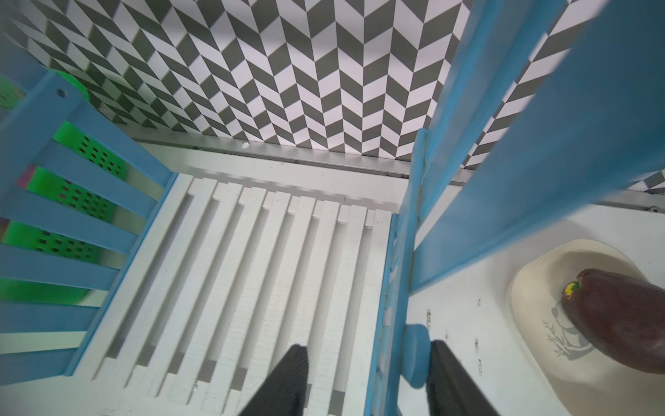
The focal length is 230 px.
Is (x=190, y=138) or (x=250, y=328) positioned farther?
(x=190, y=138)

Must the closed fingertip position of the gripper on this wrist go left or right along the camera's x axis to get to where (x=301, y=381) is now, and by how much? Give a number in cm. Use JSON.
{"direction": "left", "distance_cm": 1.9}

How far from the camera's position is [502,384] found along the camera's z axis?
0.753ft

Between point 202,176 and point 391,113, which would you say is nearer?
point 391,113

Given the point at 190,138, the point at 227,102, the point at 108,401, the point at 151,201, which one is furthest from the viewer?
the point at 190,138

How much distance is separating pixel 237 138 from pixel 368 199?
0.240 metres

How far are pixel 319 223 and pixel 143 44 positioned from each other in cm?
27.9

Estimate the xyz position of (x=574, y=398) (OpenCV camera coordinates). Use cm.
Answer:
(22.1, 16.3, 21.8)

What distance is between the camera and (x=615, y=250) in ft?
0.847

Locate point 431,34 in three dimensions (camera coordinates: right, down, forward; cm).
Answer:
(8.1, -15.0, 20.9)

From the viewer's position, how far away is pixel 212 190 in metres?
0.312

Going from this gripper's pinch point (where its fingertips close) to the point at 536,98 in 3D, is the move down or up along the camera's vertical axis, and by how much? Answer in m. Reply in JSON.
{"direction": "up", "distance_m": 0.074}

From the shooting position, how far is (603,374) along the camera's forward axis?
0.229 metres

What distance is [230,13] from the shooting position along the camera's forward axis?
223 mm

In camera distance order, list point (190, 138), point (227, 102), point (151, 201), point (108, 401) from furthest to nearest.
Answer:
1. point (190, 138)
2. point (227, 102)
3. point (151, 201)
4. point (108, 401)

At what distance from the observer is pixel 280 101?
0.994 feet

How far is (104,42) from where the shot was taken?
0.272 meters

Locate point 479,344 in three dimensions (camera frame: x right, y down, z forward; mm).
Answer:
(144, 127, 243)

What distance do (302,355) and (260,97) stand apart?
301mm

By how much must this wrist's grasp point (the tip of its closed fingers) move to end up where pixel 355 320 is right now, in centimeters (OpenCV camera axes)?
(1.1, 5.6, 15.7)

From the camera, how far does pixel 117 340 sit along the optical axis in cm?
24.5

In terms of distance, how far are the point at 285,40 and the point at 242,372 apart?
0.314 metres

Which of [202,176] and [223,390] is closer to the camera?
[223,390]

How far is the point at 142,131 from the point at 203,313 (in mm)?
321

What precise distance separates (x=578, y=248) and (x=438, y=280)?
294 millimetres

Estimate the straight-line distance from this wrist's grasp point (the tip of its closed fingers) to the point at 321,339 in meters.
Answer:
0.167

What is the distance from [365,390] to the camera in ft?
0.720
